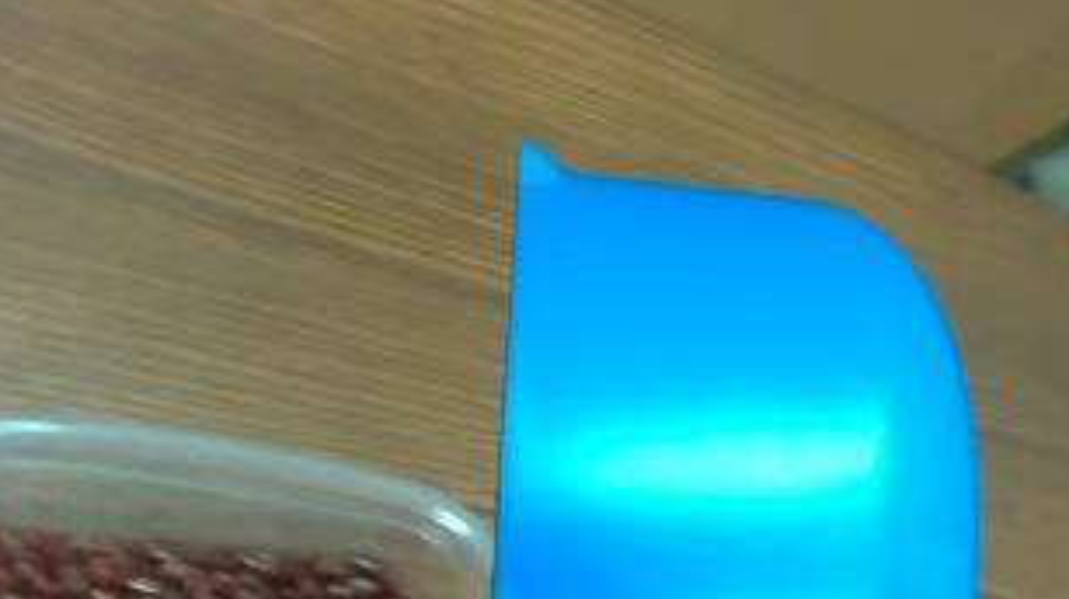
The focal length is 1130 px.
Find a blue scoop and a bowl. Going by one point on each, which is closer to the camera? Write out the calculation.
Blue scoop: pixel (736, 572), depth ≈ 9.5 cm
Bowl: pixel (85, 478), depth ≈ 24.8 cm
Compare the depths: 9.5 < 24.8
Answer: blue scoop
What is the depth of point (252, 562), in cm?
28.9
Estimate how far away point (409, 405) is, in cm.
37.8
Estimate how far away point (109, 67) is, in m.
0.365
